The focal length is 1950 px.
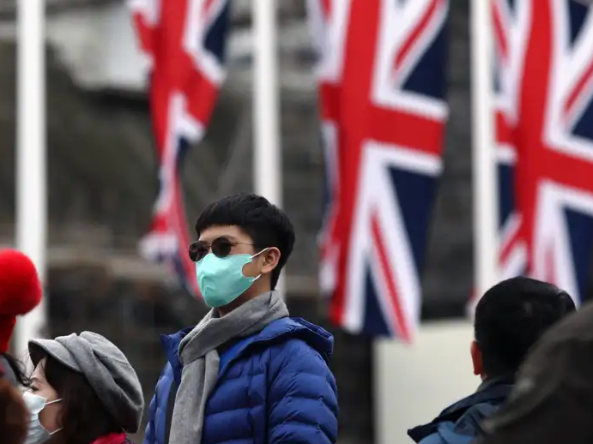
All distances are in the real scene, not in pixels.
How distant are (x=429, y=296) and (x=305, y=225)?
2.84 metres

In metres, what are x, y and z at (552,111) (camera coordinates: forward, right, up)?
(19.79, 2.58, 1.11)

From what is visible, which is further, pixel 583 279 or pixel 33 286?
pixel 583 279

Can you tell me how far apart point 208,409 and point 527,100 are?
14.1 m

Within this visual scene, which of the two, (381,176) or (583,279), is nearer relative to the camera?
(381,176)

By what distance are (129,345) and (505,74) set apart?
18.5 metres

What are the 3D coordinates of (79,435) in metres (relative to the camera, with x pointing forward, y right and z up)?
(5.71, -0.64, -0.63)

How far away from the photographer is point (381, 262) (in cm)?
1767

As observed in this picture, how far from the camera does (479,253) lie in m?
21.1

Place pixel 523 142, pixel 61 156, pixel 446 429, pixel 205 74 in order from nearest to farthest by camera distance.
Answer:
pixel 446 429 → pixel 205 74 → pixel 523 142 → pixel 61 156

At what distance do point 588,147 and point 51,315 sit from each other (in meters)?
17.8

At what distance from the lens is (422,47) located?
18.0 meters

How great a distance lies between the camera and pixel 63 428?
5719mm

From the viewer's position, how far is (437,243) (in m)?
36.2

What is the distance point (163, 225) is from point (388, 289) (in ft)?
7.75

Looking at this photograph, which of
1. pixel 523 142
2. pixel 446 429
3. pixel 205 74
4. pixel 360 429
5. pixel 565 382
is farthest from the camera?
pixel 360 429

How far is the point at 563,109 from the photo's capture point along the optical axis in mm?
19868

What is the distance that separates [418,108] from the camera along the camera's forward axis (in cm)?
1811

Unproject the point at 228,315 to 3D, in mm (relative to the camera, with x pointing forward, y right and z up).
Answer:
(5919, -206, -285)

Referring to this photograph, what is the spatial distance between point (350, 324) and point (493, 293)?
12.2 meters

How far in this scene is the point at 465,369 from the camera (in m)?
34.1

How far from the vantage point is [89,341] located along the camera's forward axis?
5.84 metres

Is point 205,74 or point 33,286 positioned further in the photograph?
point 205,74
